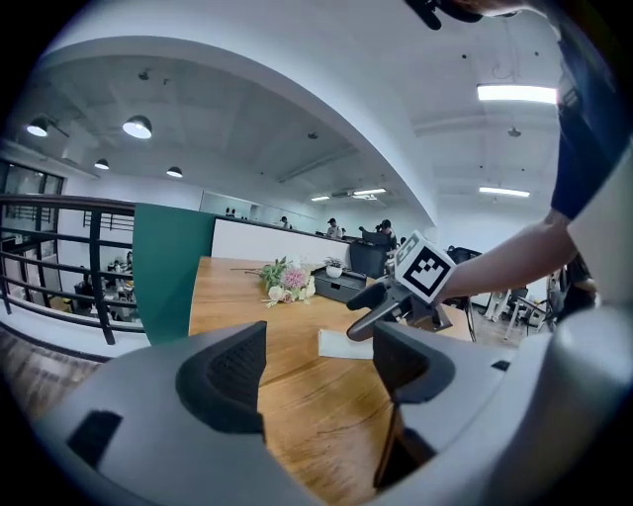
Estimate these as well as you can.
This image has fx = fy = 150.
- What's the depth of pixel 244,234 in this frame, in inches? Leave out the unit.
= 30.6
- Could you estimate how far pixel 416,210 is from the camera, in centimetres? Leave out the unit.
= 314.3
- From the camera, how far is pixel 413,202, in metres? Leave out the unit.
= 2.721
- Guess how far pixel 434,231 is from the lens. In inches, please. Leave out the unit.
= 155.4
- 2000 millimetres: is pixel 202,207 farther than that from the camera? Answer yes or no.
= yes
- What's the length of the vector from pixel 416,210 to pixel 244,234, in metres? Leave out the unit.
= 3.765
